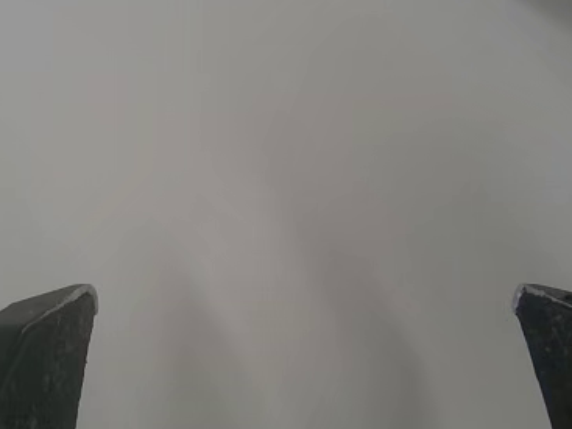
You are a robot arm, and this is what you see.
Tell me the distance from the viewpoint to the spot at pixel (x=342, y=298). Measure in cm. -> Around 14.8 cm.
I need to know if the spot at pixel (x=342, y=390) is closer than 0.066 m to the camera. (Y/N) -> N
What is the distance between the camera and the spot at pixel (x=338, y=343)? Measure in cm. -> Estimated at 14.5 cm.
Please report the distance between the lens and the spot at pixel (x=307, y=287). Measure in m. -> 0.149 m or so.
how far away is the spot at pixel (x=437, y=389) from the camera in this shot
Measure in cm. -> Its depth is about 13.9 cm.
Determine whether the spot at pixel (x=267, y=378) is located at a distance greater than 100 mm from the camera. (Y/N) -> Y
